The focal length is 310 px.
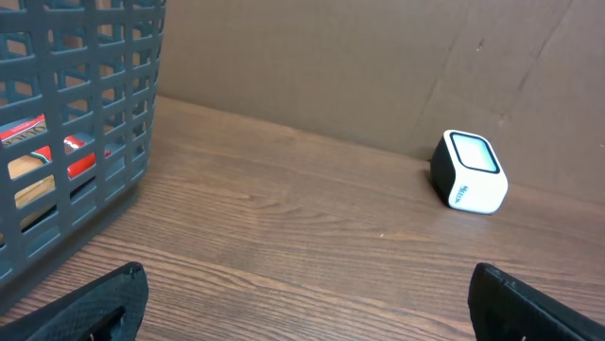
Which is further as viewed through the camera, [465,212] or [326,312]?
[465,212]

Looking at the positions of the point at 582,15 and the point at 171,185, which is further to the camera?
the point at 582,15

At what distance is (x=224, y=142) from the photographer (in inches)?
20.31

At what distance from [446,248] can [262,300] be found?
0.255 m

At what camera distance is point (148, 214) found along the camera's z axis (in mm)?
337

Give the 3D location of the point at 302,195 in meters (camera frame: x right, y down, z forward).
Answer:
(-0.001, 0.034, 0.431)

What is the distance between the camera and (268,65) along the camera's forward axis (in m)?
0.589

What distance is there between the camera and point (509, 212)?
516 millimetres

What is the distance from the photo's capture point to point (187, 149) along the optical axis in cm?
47.2

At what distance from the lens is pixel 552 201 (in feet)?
1.950

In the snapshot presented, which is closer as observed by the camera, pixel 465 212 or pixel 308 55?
pixel 465 212

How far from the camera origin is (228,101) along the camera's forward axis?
63.4cm

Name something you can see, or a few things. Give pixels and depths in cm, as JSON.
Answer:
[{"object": "scanner", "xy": [470, 172], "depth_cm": 46.7}]

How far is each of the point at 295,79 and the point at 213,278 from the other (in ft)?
1.386

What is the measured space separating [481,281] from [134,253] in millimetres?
297

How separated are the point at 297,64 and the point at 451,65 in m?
0.279

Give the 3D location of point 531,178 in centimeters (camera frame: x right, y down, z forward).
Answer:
(46.9, 1.5, 62.5)

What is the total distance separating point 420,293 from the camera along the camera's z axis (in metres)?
0.324
